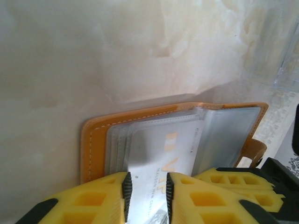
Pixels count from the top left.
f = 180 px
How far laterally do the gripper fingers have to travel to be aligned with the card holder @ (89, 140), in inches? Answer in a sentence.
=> The arm's lateral step to align the jaws with the card holder @ (89, 140) is 1.0 inches left.
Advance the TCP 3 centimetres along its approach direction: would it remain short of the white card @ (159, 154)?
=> no
